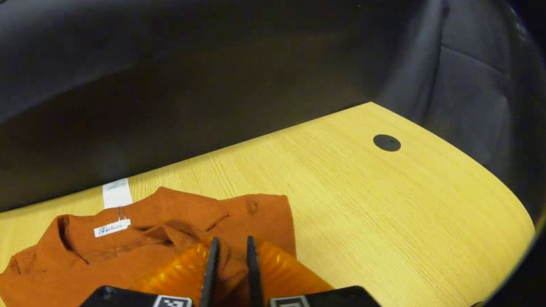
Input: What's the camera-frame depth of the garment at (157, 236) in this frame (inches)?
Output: 7.8 in.
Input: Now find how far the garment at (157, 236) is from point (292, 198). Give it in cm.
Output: 16.6 cm.
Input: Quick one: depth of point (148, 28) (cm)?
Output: 16.5 cm.
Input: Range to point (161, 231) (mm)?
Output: 197 mm.
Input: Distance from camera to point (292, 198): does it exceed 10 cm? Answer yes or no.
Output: Yes.
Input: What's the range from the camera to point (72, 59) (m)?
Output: 0.134 m.
